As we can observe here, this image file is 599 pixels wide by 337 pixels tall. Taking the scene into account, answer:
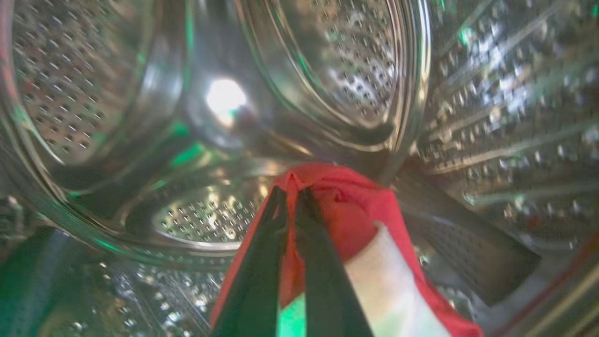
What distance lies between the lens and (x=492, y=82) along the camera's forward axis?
18.8 cm

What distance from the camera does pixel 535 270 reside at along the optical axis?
15.5cm

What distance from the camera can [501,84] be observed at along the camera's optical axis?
0.18 meters

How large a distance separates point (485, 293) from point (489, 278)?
0.50 inches

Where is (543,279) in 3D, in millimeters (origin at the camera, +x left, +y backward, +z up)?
(-169, -149, -82)

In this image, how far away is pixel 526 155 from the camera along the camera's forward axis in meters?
0.17

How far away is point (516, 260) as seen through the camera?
0.17 metres

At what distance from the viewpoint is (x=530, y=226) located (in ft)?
0.55

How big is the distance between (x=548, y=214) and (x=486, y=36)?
14.5 centimetres

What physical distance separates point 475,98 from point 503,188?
83mm

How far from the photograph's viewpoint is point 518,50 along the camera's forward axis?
163 millimetres

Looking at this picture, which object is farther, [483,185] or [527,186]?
[483,185]

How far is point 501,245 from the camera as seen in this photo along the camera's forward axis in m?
0.18

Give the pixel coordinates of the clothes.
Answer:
[356,210]

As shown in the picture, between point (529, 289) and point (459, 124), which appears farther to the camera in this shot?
point (459, 124)

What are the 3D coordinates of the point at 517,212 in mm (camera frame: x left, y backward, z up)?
(-175, -178, -41)

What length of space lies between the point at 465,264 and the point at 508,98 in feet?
0.47

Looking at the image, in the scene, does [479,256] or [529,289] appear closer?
[529,289]
